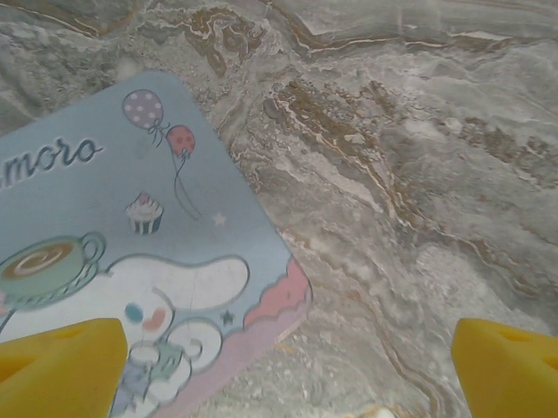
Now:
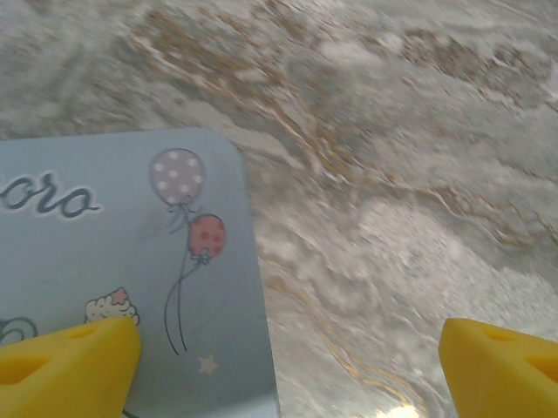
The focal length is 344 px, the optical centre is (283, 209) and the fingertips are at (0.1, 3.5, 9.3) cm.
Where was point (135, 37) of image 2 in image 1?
[279, 100]
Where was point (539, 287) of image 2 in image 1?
[539, 327]
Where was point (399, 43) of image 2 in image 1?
[460, 127]
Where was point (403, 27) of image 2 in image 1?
[464, 115]
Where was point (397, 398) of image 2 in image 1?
[427, 395]
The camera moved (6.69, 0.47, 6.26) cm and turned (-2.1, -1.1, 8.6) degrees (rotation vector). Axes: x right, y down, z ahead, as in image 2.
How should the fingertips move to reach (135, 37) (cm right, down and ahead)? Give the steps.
In image 1: (279, 100)
Lens distortion: small
With the camera's turn undone = (279, 100) rotated by (2.1, 1.1, -8.6) degrees = (268, 87)
Parallax in x = 268 - 135 = 133 px
Pixels from centre = 268 - 283 = -15 px
Depth = (focal length · move right - pixels from centre · move ahead) / parallax = (344 · 6.69 - (-15) · 6.26) / 133 = (2301.36 - (-93.9)) / 133 = 2395.26 / 133 = 18.0 cm
Right of the camera = (x - centre x) · depth / focal length = (135 - 283) · 18.0 / 344 = -7.7 cm
Down from the camera = (y - centre y) · depth / focal length = (37 - 209) · 18.0 / 344 = -9.0 cm
From the fingertips = (right, down, depth) - fingertips = (-7.7, -9.0, 18.0) - (0.1, 3.5, 9.3) = (-7.8, -12.5, 8.7) cm
Between the fingers? no
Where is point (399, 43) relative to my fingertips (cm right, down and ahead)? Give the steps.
In image 1: (460, 127)
Lens distortion: small
With the camera's turn undone = (460, 127) rotated by (2.1, 1.1, -8.6) degrees = (455, 86)
Parallax in x = 455 - 399 = 56 px
Pixels from centre = 455 - 283 = 172 px
Depth = (focal length · move right - pixels from centre · move ahead) / parallax = (344 · 6.69 - 172 · 6.26) / 56 = (2301.36 - 1076.72) / 56 = 1224.64 / 56 = 21.9 cm
Right of the camera ≈ 7.5 cm
Down from the camera ≈ -10.6 cm
From the fingertips = (right, down, depth) - fingertips = (7.5, -10.6, 21.9) - (0.1, 3.5, 9.3) = (7.4, -14.1, 12.6) cm
Between the fingers? no
